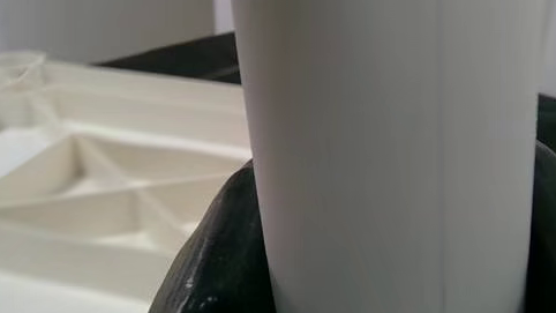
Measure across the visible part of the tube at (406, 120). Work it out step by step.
Physical size: about 3.8 cm
Opposite edges: (248, 120), (535, 120)
Apparent size = 535 - 248 = 287 px
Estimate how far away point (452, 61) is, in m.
0.053
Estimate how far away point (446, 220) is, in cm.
5.4
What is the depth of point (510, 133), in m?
0.057
